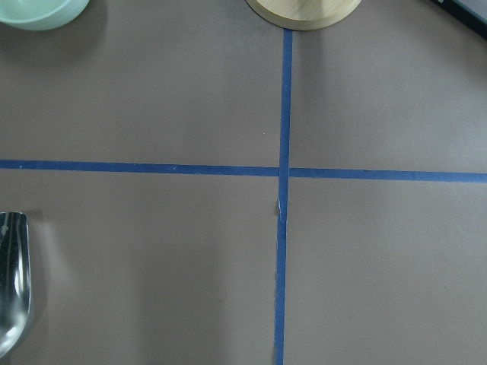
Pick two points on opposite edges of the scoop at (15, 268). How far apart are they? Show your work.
Physical size: about 13.5 cm
Opposite edges: (15, 212), (15, 344)
Size in pixels = 344 - 212 = 132 px
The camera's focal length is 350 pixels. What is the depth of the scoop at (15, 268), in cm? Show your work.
Depth = focal length * physical size / size in pixels = 350 * 13.5 / 132 = 35.8 cm
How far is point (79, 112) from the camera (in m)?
0.39
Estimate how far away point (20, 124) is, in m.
0.39
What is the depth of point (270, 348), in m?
0.37
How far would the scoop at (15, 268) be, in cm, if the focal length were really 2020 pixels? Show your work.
Depth = focal length * physical size / size in pixels = 2020 * 13.5 / 132 = 206.6 cm
